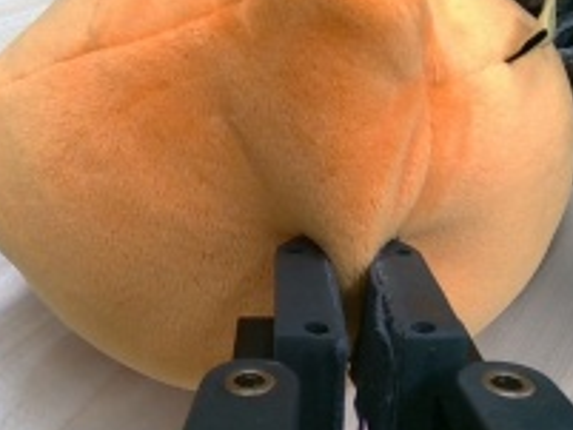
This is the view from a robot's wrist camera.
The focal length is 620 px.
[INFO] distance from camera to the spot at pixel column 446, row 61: 4.0 in
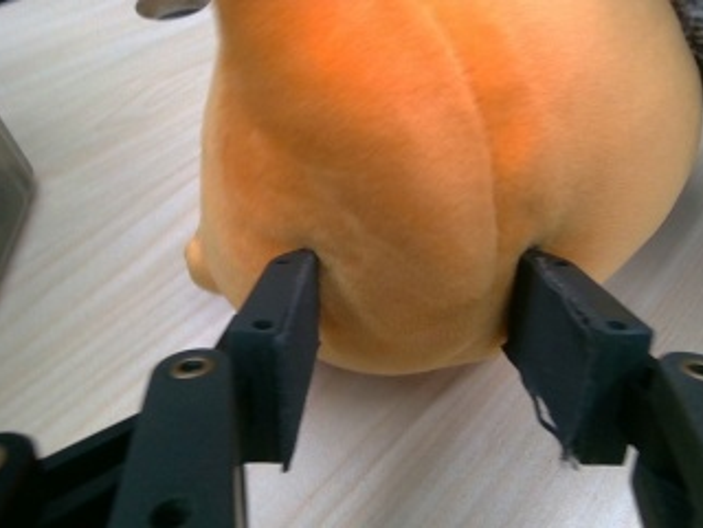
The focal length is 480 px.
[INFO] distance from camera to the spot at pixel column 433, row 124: 3.7 in
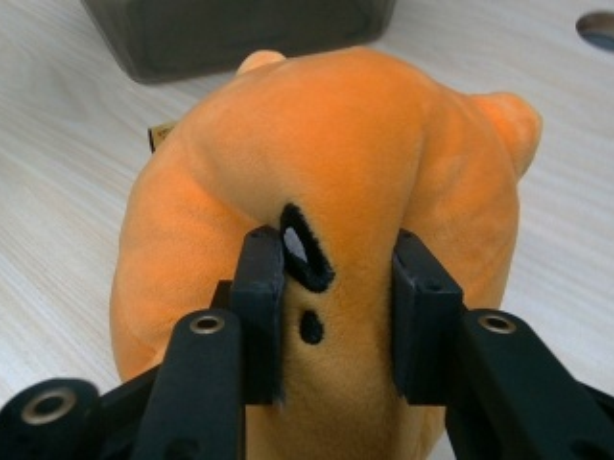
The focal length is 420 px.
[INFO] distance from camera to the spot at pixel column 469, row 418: 2.6 in
